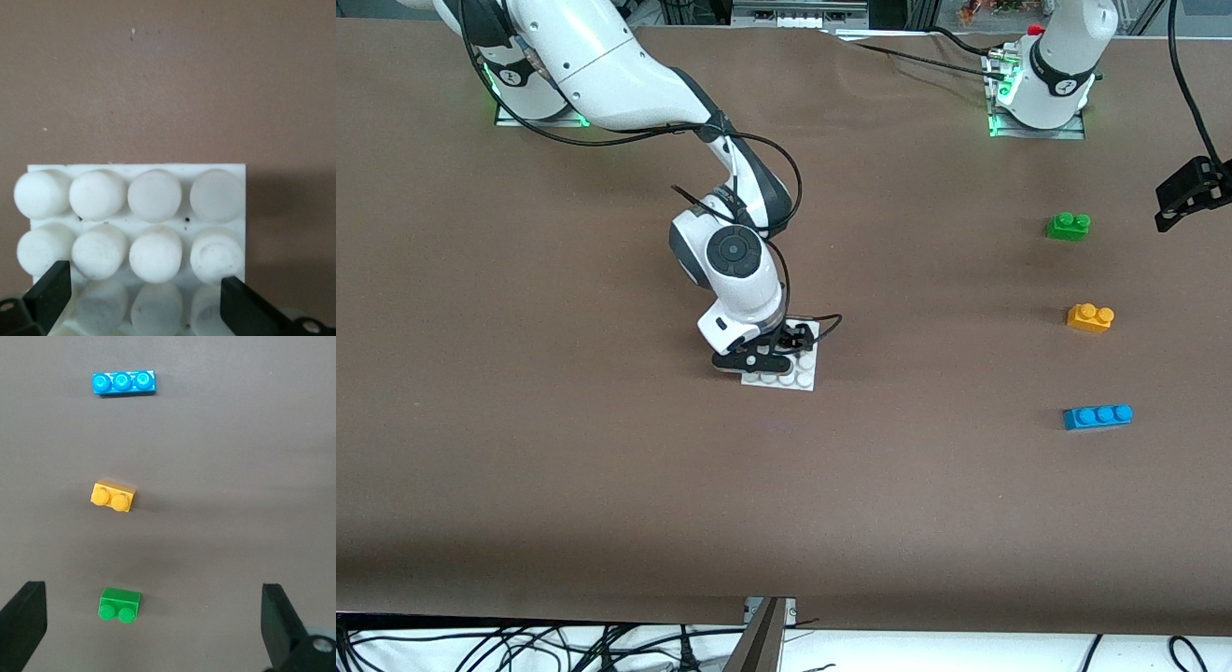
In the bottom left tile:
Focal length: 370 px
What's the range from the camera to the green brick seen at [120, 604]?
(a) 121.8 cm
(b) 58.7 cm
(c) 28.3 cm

(b) 58.7 cm

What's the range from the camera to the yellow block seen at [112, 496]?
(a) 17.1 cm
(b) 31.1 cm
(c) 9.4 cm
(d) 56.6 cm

(d) 56.6 cm

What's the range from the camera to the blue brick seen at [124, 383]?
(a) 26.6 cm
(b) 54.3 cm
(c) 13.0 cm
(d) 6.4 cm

(b) 54.3 cm

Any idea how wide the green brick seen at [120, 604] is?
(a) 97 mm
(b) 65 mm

(b) 65 mm

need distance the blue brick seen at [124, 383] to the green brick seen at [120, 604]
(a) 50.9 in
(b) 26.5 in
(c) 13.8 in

(c) 13.8 in

